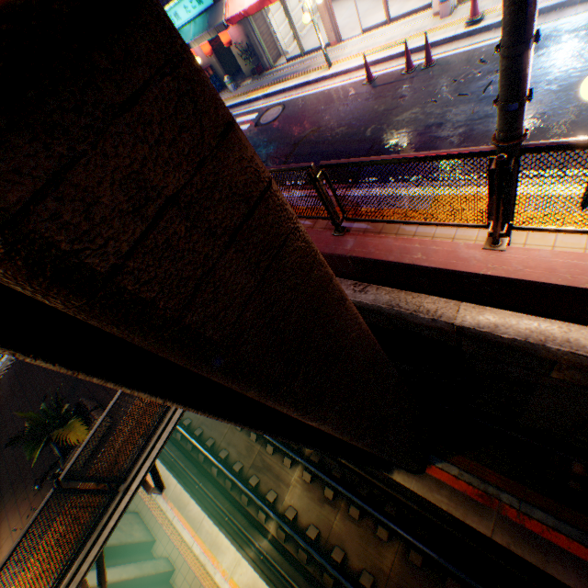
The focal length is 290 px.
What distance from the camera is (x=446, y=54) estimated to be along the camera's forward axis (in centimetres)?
874

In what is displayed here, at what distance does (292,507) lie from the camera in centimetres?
1079

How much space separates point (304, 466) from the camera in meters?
11.4

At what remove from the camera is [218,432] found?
45.8 feet

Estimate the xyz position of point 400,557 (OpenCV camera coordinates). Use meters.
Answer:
(3.17, 7.86, 8.78)

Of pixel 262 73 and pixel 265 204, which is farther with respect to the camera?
pixel 262 73

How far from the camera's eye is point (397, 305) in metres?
4.77

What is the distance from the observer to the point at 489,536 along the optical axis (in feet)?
24.0

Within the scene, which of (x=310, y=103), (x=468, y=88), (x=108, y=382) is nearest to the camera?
(x=108, y=382)

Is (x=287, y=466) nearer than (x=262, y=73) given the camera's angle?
Yes

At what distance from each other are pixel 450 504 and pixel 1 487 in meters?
11.5

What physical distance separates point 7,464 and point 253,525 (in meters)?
8.11

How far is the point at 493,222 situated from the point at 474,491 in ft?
26.2

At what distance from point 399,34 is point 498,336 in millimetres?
11768

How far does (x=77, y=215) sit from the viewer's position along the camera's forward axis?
3.96 feet

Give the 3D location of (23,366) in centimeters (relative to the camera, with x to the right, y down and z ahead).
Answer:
(-935, 249, 1016)

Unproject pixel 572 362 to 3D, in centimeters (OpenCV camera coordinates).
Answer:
(341, 84, 360)

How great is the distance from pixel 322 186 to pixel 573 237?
377 centimetres

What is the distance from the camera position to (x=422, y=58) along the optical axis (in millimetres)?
9242

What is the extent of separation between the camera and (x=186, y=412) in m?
15.4

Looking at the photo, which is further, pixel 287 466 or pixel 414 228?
pixel 287 466

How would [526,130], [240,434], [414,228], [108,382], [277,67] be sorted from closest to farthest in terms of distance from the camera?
1. [108,382]
2. [526,130]
3. [414,228]
4. [240,434]
5. [277,67]

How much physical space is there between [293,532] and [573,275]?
11.3 m
